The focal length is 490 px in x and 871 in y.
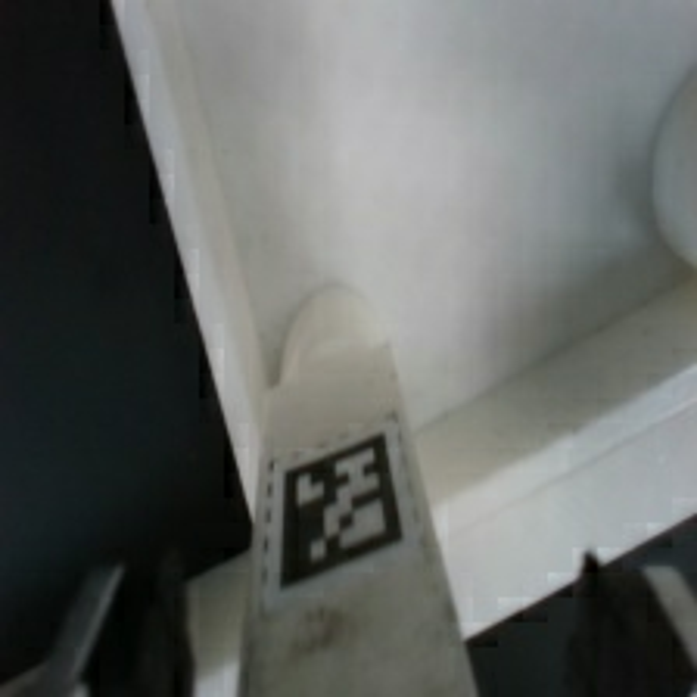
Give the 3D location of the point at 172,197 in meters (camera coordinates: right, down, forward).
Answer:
(-0.043, -0.019, 0.116)

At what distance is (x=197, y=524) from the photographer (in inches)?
6.34

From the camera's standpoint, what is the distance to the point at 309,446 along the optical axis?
4.10 inches

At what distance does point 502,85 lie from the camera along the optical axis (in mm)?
140

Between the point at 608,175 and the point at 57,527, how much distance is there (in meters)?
0.18

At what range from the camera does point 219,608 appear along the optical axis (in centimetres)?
15.3

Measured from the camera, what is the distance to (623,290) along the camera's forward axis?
0.16m

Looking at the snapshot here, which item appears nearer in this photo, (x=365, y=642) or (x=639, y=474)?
(x=365, y=642)

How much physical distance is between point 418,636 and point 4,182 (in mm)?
133

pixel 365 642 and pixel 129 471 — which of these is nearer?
pixel 365 642

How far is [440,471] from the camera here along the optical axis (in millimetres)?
145

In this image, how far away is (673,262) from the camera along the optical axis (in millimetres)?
155

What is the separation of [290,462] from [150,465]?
0.07m

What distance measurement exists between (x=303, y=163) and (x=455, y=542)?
75 millimetres

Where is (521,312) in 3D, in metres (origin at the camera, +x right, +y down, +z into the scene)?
(0.053, -0.005, 0.155)

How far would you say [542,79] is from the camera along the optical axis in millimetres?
140

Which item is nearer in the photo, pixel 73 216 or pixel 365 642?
pixel 365 642

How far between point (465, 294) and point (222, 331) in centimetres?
7.4

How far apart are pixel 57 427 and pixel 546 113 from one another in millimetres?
155

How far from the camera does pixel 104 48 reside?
0.428ft

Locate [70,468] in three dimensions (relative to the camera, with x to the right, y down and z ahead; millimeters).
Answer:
(-88, 22, 154)
